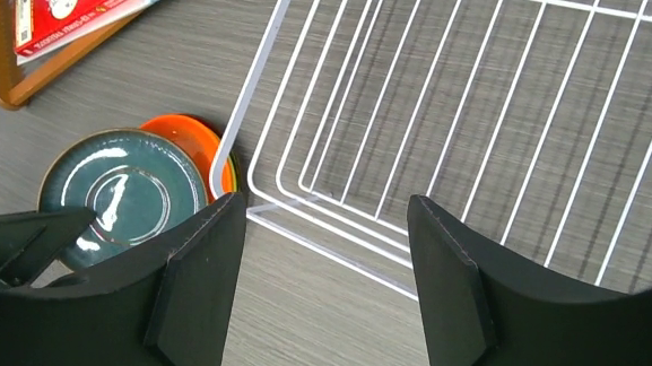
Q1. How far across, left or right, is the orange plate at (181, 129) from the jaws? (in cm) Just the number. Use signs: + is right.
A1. -14.0

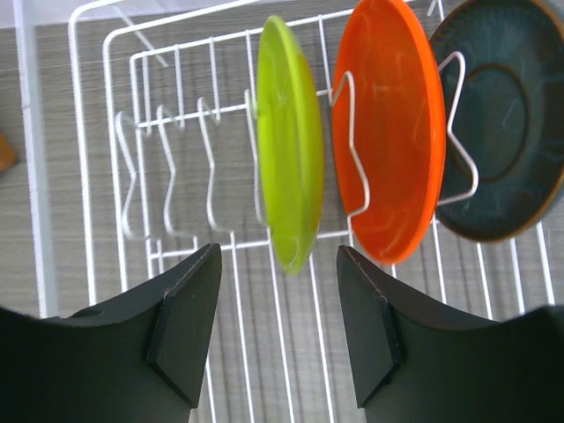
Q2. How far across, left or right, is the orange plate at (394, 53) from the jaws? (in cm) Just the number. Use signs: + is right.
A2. 5.6

